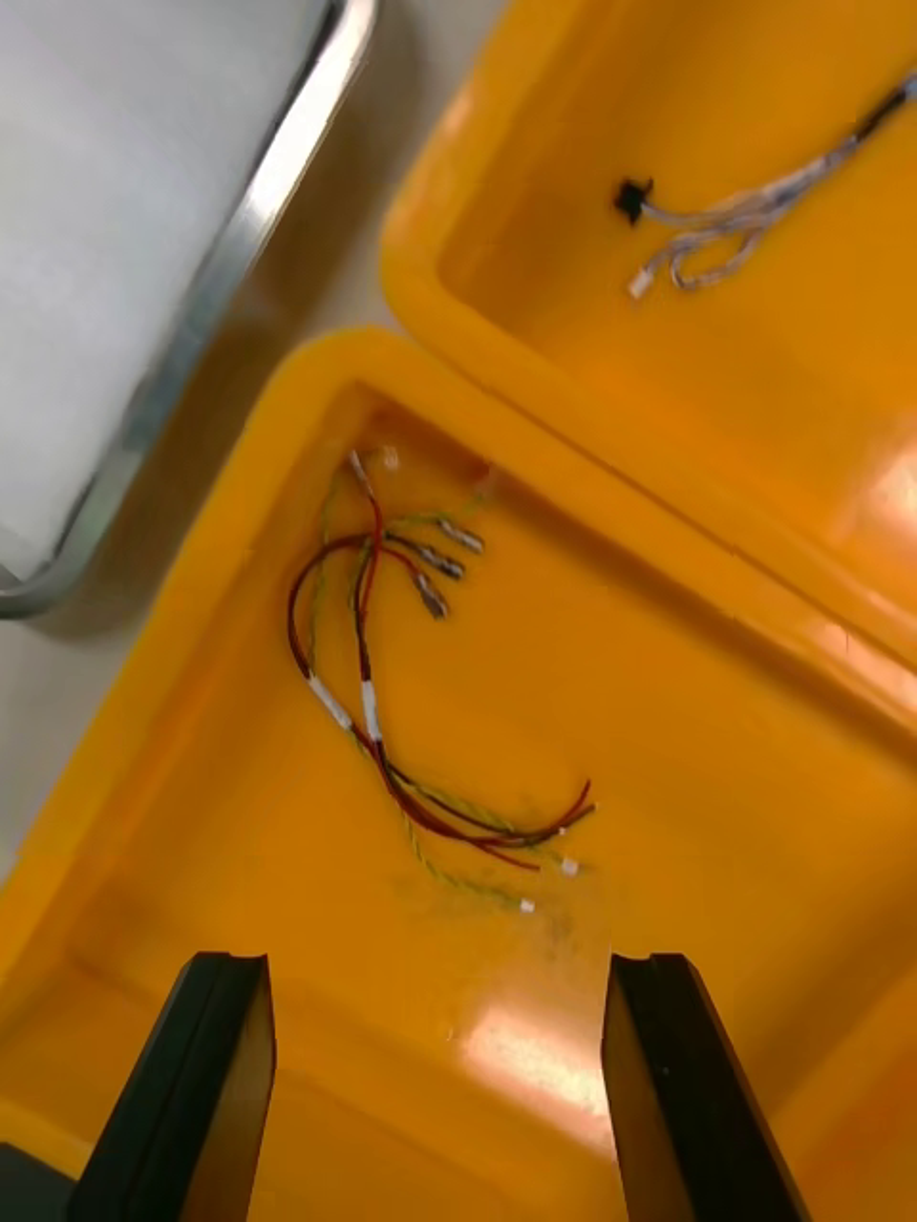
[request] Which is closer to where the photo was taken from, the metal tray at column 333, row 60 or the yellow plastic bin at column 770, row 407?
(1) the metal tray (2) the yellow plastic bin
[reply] (1)
